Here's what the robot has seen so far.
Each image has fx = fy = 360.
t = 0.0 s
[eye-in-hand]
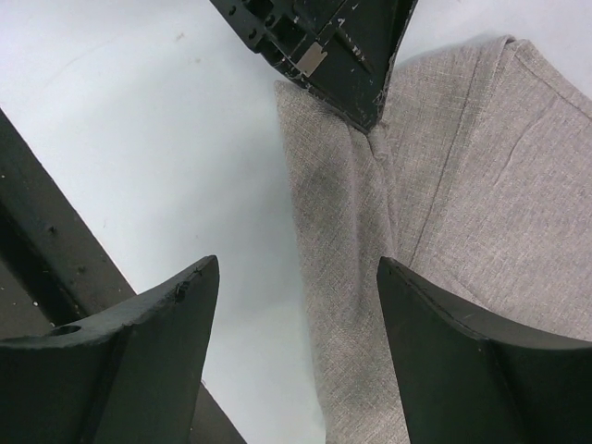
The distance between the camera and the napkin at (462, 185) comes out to 21.6 cm.
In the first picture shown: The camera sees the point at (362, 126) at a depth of 19.3 cm.
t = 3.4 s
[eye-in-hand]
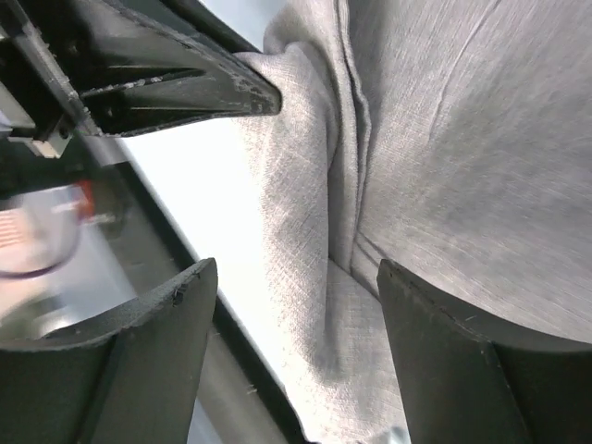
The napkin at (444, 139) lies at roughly 14.8 cm from the camera.
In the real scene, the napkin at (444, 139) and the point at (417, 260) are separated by 6.0 cm, point to point.
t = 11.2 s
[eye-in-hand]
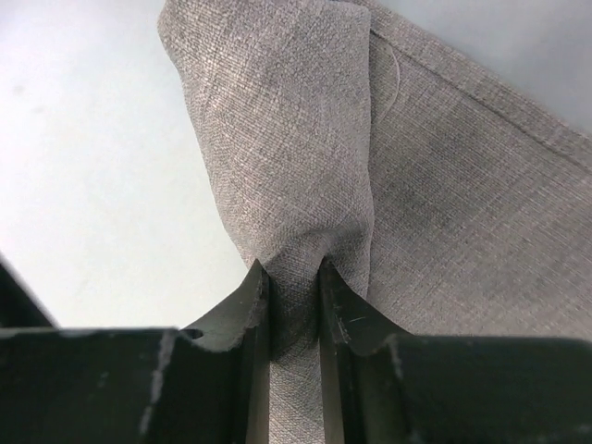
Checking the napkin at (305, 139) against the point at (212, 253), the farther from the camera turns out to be the point at (212, 253).
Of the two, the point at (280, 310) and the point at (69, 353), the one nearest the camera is the point at (69, 353).
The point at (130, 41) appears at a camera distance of 16.7 cm.
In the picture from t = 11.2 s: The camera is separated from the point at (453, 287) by 14.2 cm.
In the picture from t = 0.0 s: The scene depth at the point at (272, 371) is 21.4 cm.
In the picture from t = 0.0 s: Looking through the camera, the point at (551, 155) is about 22.7 cm away.
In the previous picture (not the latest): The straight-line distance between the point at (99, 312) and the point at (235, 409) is 27.3 cm.
